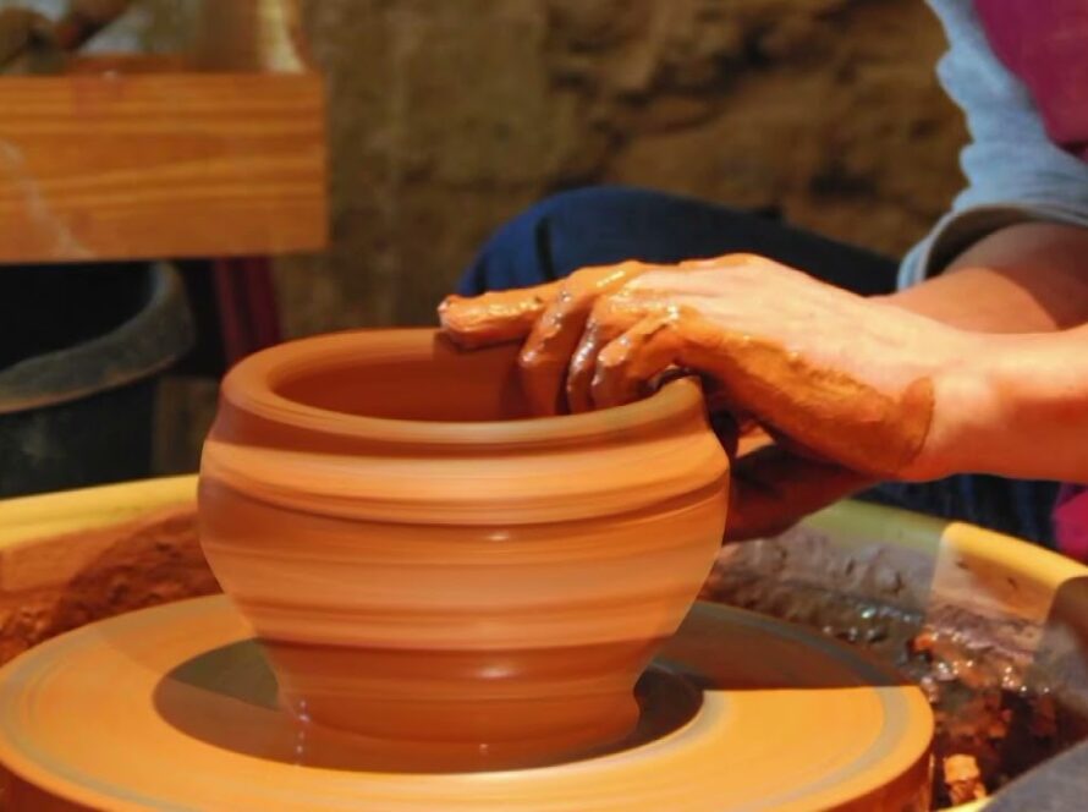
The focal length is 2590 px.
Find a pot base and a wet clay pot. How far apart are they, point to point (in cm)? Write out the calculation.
Pot base: pixel (471, 695), depth ≈ 91.8 cm
Wet clay pot: pixel (456, 539), depth ≈ 89.8 cm
Difference in the image plane ≈ 5.6 cm
Depth difference = 91.8 - 89.8 = 2.0 cm
Total distance = sqrt(difference in the image plane^2 + depth difference^2) = sqrt(5.6^2 + 2.0^2) = 5.9 cm
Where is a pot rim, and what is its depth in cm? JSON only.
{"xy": [397, 431], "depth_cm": 90.3}
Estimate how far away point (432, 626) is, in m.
0.90
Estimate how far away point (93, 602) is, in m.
1.12
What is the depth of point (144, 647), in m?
1.03
